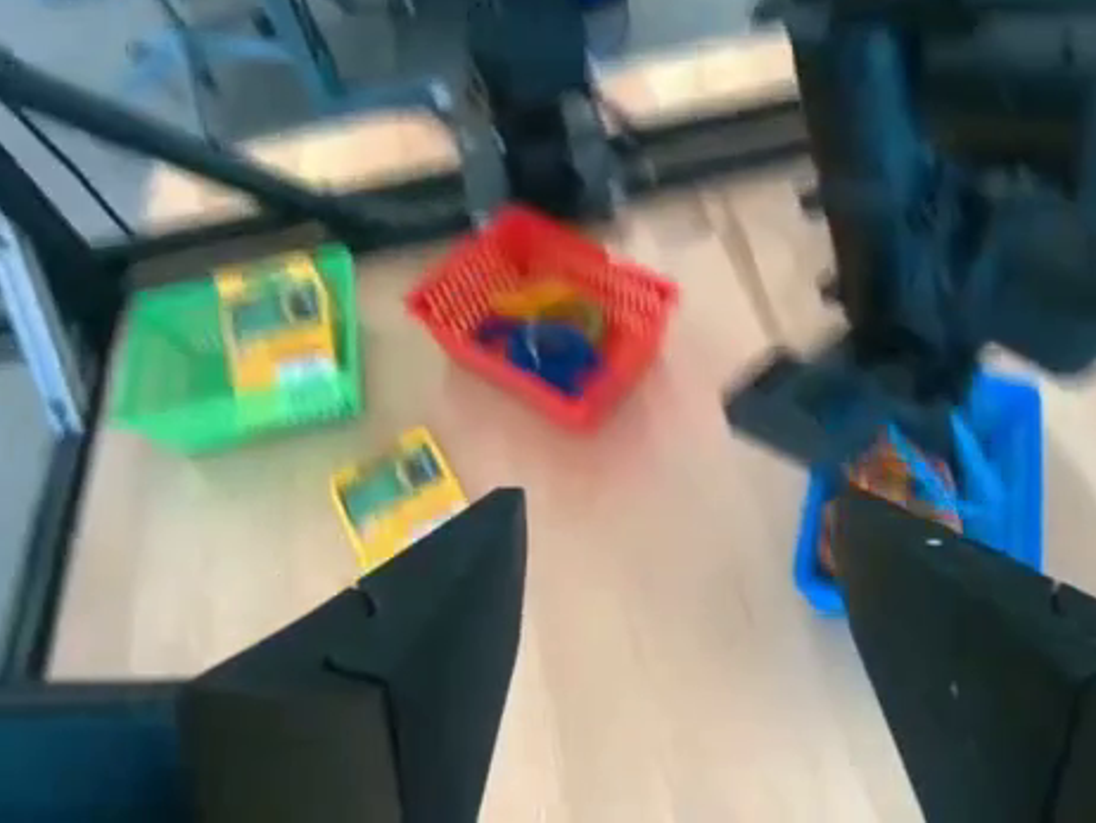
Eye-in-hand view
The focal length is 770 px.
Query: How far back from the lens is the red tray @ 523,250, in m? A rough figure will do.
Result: 0.57 meters
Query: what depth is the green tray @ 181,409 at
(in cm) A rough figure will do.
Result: 48 centimeters
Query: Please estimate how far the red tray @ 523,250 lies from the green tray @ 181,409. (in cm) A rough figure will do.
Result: 25 centimeters
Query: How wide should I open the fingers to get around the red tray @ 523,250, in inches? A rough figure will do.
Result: 6 inches
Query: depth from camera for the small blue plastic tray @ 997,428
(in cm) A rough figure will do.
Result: 45 centimeters
